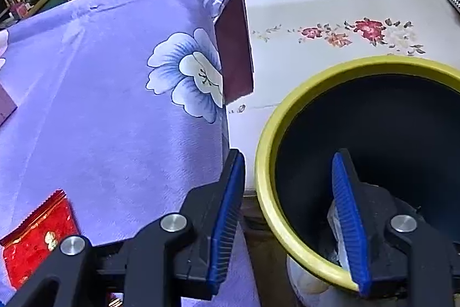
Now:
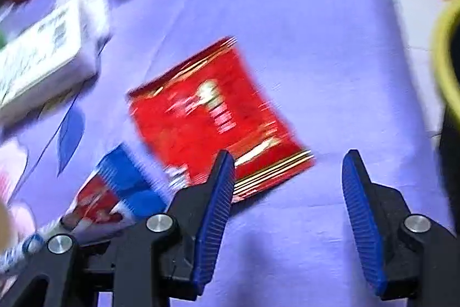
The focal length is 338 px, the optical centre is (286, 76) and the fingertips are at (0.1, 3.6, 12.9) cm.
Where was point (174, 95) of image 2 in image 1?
[29, 243]
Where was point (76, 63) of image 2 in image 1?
out of view
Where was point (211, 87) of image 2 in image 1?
[52, 238]
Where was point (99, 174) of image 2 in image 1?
out of view
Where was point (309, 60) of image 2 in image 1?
[122, 209]
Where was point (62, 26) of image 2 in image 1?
out of view
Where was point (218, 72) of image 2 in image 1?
[55, 224]
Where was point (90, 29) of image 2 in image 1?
out of view
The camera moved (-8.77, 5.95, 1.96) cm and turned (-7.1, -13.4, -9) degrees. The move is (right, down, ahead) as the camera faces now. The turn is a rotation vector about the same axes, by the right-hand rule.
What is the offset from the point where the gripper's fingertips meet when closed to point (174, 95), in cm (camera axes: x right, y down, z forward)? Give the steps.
Same point in image 1: (29, 243)
Lens distortion: too large to triangulate
Depth by eye ~ 19.7 cm
Right of the camera ~ -6.8 cm
Down from the camera ~ 1.1 cm
From the fingertips = (right, down, depth) - fingertips = (-6.8, 1.1, 19.7) - (0.1, 3.6, 12.9) = (-6.9, -2.5, 6.8) cm
Would closing now pinch that exact spot? no
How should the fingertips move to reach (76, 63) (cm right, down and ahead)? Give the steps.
Same point in image 1: out of view, so can't triangulate
Depth by eye ~ 22.1 cm
Right of the camera ~ -16.1 cm
Down from the camera ~ -1.0 cm
From the fingertips = (right, down, depth) - fingertips = (-16.1, -1.0, 22.1) - (0.1, 3.6, 12.9) = (-16.2, -4.6, 9.2) cm
Would closing now pinch that exact spot? no
